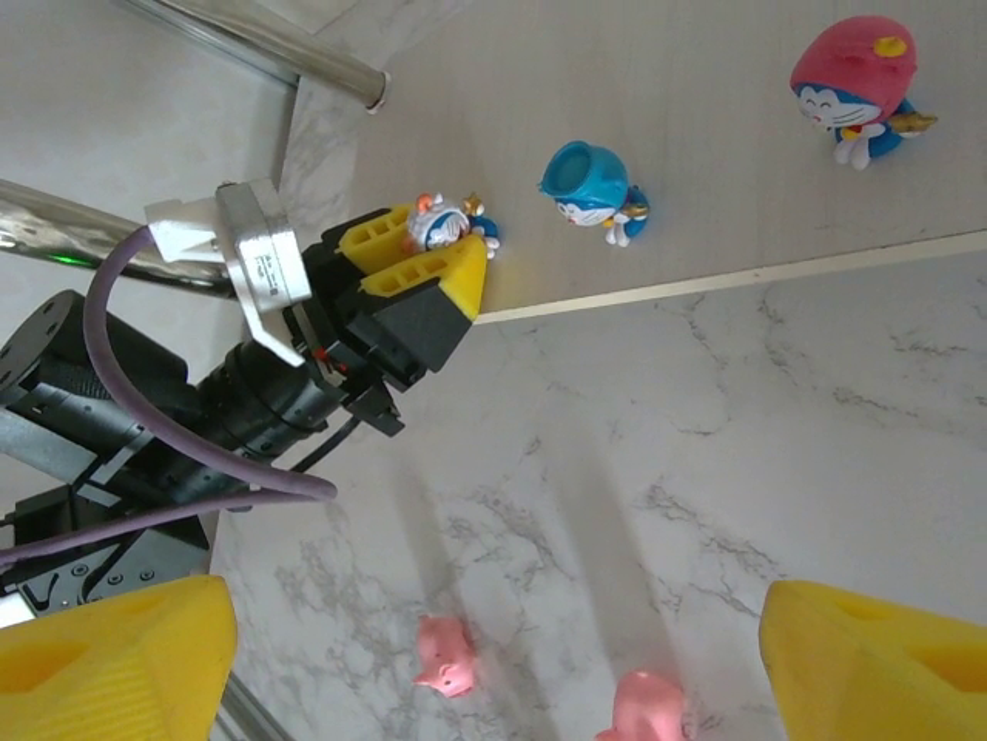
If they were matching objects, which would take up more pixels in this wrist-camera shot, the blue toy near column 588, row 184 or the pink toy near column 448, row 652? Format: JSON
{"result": "the blue toy"}

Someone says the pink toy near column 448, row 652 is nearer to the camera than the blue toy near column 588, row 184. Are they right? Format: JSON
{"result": "no"}

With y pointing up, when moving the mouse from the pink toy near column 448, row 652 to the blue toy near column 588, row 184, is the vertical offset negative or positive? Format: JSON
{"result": "positive"}

